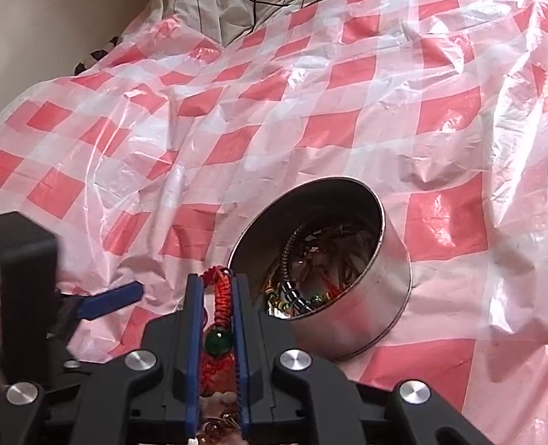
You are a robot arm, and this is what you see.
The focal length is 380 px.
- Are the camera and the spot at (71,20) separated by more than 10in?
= yes
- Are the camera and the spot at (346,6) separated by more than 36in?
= no
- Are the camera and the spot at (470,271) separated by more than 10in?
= no
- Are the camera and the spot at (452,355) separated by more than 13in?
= no
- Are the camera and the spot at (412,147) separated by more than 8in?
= yes
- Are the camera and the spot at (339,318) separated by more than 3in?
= yes
